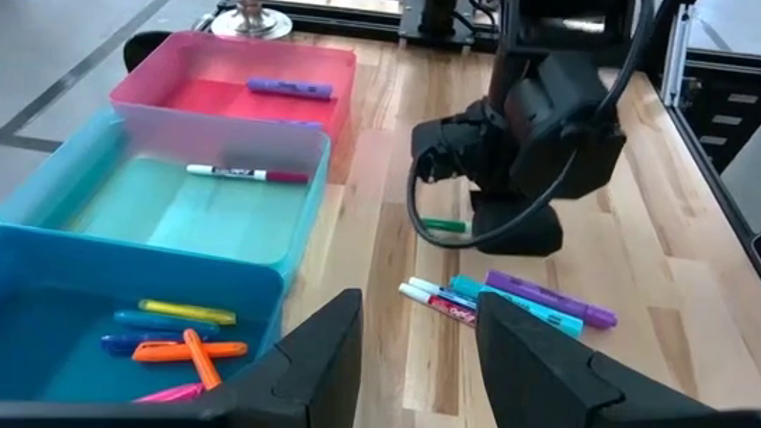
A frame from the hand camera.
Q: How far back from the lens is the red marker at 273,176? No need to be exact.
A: Approximately 51 centimeters.
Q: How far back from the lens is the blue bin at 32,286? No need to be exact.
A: Approximately 40 centimeters.
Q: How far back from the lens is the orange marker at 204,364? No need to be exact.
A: Approximately 35 centimeters.
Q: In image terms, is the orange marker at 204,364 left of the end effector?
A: Yes.
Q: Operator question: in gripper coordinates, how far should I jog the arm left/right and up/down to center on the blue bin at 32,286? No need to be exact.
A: 33 centimeters left; 12 centimeters down.
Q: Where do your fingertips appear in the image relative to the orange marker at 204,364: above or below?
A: Above.
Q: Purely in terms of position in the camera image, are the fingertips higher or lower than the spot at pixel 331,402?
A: Higher.
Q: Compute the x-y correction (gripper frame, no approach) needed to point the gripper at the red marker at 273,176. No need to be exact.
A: 14 centimeters left; 6 centimeters down.
